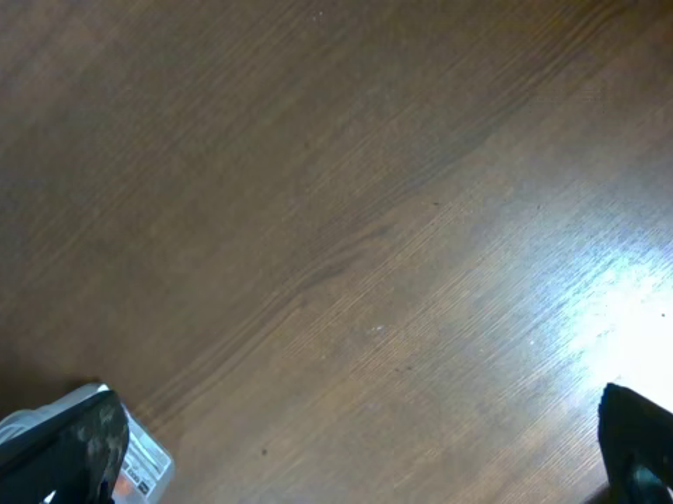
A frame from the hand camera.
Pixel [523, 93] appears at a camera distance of 15 inches.
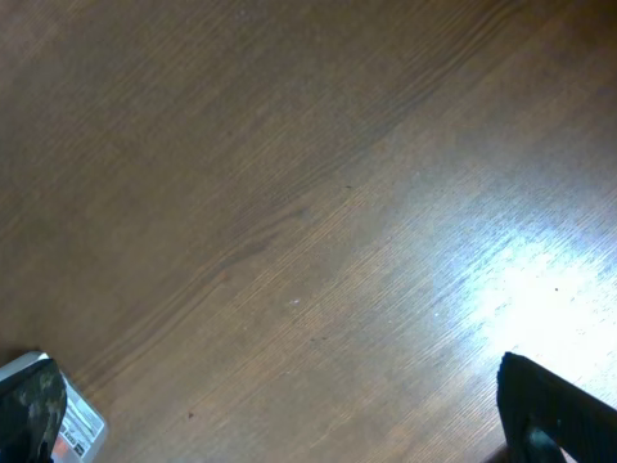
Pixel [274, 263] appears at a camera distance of 16 inches.
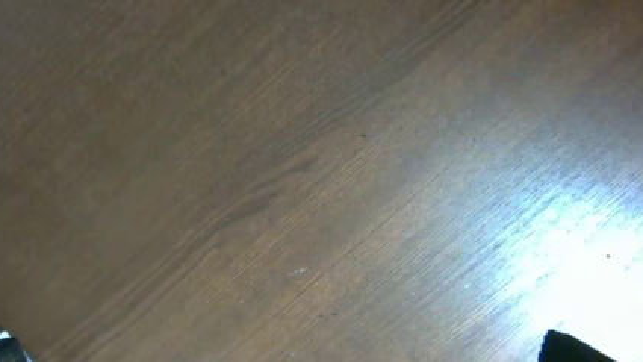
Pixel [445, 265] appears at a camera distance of 16 inches.
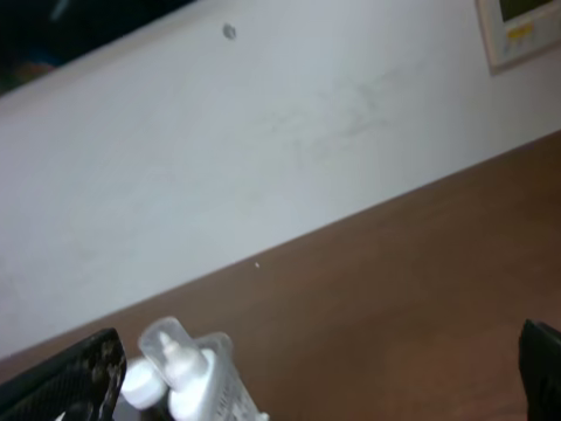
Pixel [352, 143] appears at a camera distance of 24 inches.
